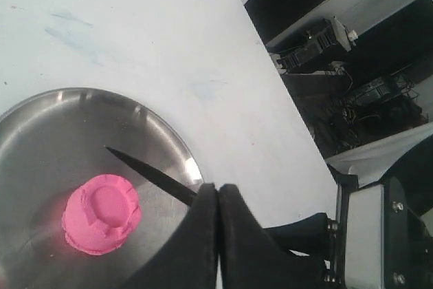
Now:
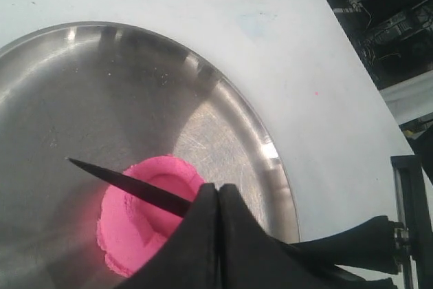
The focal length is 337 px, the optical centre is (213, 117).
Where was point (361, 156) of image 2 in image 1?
[287, 196]
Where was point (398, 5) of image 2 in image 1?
[376, 71]
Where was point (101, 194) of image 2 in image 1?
[67, 197]
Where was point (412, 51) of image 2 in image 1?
[390, 113]
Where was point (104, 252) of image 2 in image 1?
[65, 232]
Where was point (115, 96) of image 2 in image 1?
[86, 135]
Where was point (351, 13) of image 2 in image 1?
[333, 76]
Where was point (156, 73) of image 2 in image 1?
[118, 122]
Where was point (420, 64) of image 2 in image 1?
[398, 126]
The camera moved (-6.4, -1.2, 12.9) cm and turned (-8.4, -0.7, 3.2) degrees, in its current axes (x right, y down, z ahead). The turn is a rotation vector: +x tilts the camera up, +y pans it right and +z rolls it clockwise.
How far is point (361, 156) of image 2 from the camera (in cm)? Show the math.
Match in image 1: (287, 196)
Lens distortion: small
With the camera's turn undone = (287, 196) rotated by (8.4, 0.7, -3.2) degrees = (292, 141)
Parallax in x = 292 - 361 = -69 px
Pixels from centre = 292 - 213 = 79 px
Depth = (focal length * move right - pixels from centre * move ahead) / parallax = (337 * (-6.4) - 79 * 12.9) / (-69) = (-2156.8 - 1019.1) / (-69) = -3175.9 / (-69) = 46.0 cm
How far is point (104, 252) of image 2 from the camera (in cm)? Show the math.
Match in image 1: (65, 232)
Lens distortion: small
With the camera's turn undone = (65, 232) rotated by (8.4, 0.7, -3.2) degrees = (81, 186)
Parallax in y = 186 - 252 = -66 px
Pixels from centre = 186 - 117 = 69 px
Depth = (focal length * move down - pixels from centre * move ahead) / parallax = (337 * (-1.2) - 69 * 12.9) / (-66) = (-404.4 - 890.1) / (-66) = -1294.5 / (-66) = 19.6 cm
